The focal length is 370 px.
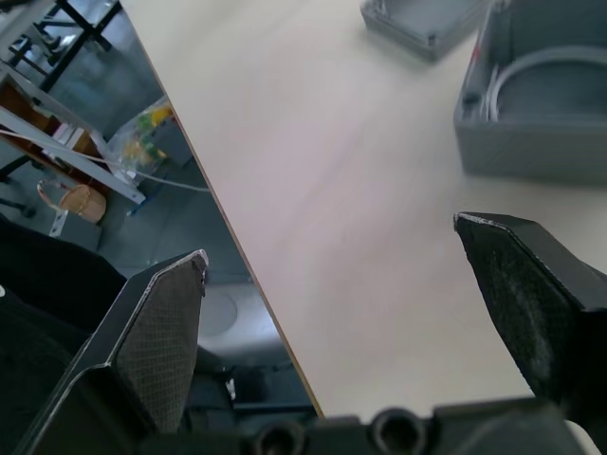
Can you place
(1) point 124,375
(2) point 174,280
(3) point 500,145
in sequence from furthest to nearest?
(3) point 500,145 → (2) point 174,280 → (1) point 124,375

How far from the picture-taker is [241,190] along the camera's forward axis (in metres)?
0.257

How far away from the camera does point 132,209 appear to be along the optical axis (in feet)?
4.493

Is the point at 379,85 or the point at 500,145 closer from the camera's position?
the point at 500,145

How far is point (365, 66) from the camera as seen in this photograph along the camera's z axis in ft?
0.877

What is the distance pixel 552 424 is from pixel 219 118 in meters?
0.299

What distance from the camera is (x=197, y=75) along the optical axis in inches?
13.53

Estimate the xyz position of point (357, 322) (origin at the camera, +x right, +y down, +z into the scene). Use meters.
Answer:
(0.025, 0.048, 0.186)

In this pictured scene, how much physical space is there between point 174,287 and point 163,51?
38.4cm

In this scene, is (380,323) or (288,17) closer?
(380,323)

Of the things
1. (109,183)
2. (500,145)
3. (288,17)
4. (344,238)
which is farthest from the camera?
(109,183)

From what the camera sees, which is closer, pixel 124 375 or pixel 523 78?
pixel 124 375

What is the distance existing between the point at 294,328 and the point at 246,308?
7.91 inches

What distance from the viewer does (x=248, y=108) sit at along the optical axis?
295 millimetres

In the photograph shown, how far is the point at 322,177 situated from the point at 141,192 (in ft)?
4.320

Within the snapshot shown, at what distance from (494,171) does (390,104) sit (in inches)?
3.45

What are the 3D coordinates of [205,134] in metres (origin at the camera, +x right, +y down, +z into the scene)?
(-0.083, -0.074, 0.300)

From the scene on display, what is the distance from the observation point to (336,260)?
8.10 inches

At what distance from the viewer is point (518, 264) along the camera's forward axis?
7.3 cm

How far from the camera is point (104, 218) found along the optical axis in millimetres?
1409

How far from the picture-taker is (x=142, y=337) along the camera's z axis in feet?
0.219

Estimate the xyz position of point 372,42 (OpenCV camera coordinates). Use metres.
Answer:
(0.048, -0.138, 0.277)

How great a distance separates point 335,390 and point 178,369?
4.56 inches
